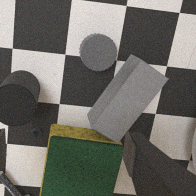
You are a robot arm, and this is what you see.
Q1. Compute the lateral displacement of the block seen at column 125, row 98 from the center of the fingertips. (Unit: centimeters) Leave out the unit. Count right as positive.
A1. 5.0

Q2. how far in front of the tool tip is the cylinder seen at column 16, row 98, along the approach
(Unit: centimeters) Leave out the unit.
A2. 5.9

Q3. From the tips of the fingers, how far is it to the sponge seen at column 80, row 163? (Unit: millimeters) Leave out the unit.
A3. 102

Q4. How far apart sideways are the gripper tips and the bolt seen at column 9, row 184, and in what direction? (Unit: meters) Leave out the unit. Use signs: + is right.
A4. -0.059

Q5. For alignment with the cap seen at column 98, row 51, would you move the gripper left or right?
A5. right

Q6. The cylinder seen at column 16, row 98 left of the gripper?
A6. yes

